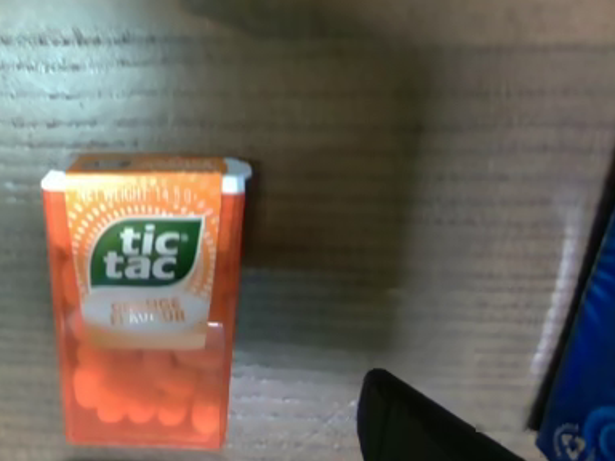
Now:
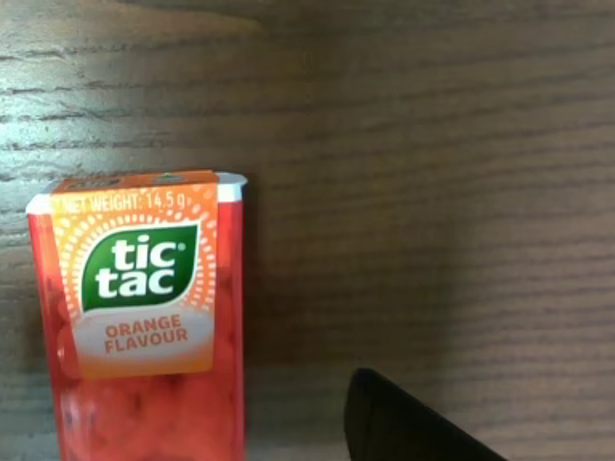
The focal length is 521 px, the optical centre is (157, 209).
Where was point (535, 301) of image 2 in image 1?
out of view
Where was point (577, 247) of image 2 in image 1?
out of view
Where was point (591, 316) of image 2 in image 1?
out of view
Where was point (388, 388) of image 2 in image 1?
on the gripper
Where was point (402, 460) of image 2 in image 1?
on the gripper
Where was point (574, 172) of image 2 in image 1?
out of view
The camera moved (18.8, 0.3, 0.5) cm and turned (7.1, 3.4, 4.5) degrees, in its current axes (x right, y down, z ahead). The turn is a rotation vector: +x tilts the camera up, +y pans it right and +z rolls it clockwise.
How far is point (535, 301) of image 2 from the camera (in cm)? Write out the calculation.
Match in image 1: out of view, so can't triangulate
Depth: about 11.4 cm
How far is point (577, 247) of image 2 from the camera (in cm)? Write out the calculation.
Match in image 1: out of view, so can't triangulate
Depth: about 11.2 cm
